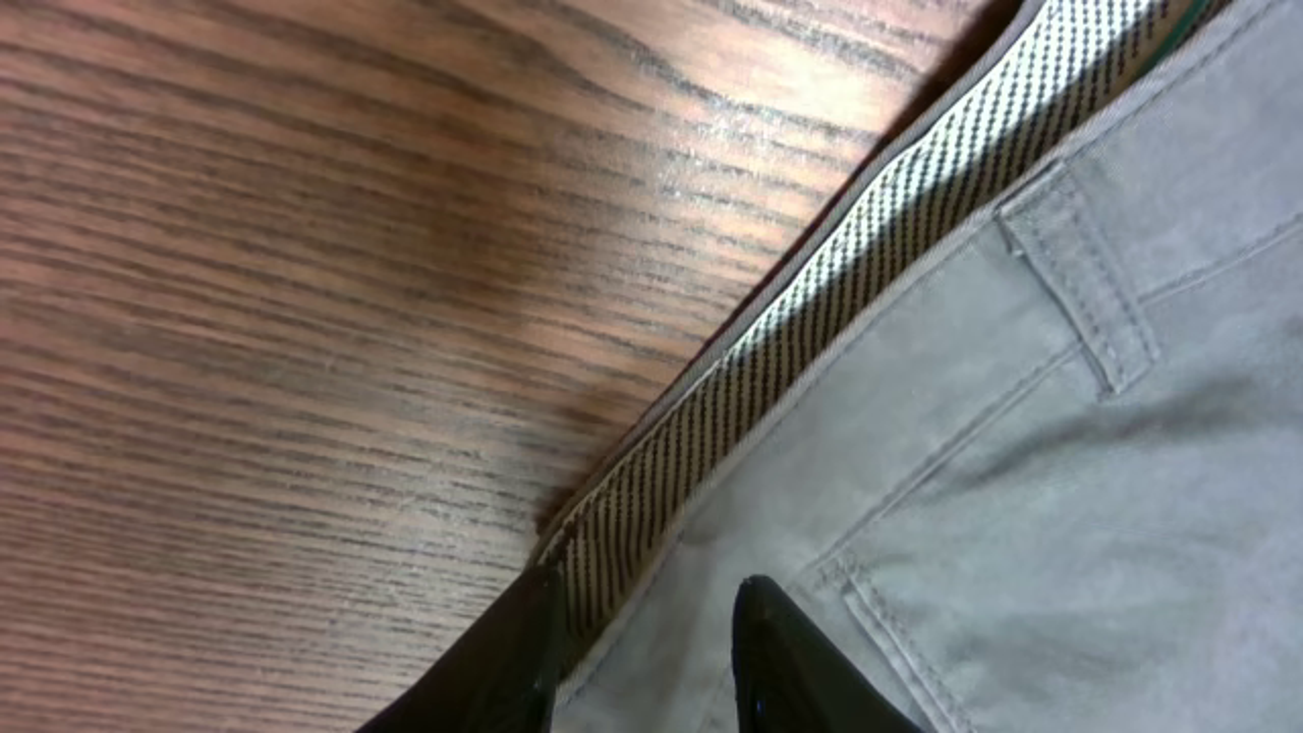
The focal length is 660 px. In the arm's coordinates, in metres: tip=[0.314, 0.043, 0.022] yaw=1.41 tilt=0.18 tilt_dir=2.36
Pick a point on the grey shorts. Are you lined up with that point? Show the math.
Grey shorts: at (1006, 489)
Going straight down, the gripper lands at: (636, 522)
Offset right in the image ≈ 0.070 m
Offset up in the image ≈ 0.002 m
Image right, in the arm's axes = (cos(yaw), sin(yaw)) = (cos(1.41), sin(1.41)) = (0.160, 0.987)
Image up, in the arm's axes = (-sin(yaw), cos(yaw)) = (-0.987, 0.160)
Move = offset right × image right + offset up × image up = 0.070 × (0.160, 0.987) + 0.002 × (-0.987, 0.160) = (0.009, 0.069) m
New position = tip + move = (0.314, 0.043) + (0.009, 0.069) = (0.323, 0.112) m
Distance to move = √(0.009² + 0.069²) = 0.070 m
Lined up (within 0.02 m)? 0.070 ≥ 0.02, so no
